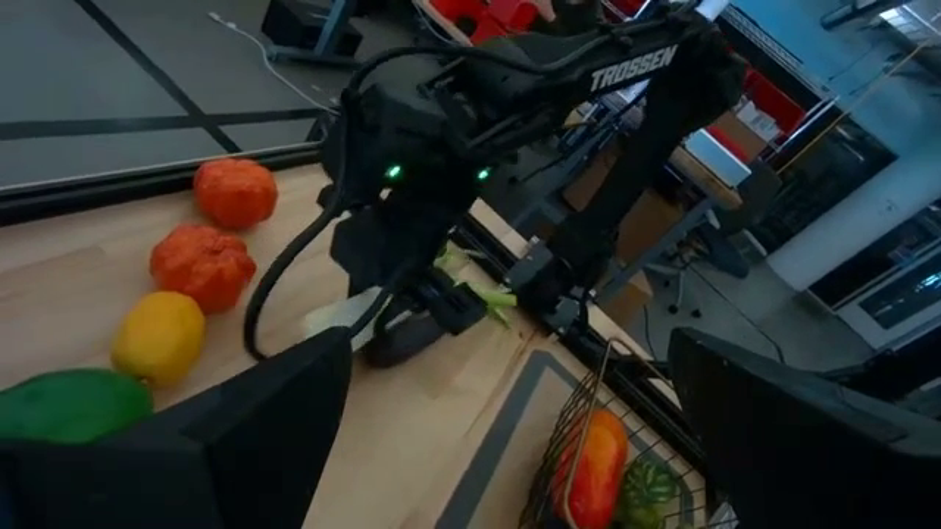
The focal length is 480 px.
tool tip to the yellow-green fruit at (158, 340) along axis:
19.3 centimetres
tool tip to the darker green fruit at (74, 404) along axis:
12.2 centimetres
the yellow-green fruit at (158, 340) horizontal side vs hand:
Left
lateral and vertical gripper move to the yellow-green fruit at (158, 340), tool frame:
Left: 22.9 centimetres, down: 10.2 centimetres
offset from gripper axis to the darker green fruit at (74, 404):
Left: 23.2 centimetres, down: 10.5 centimetres
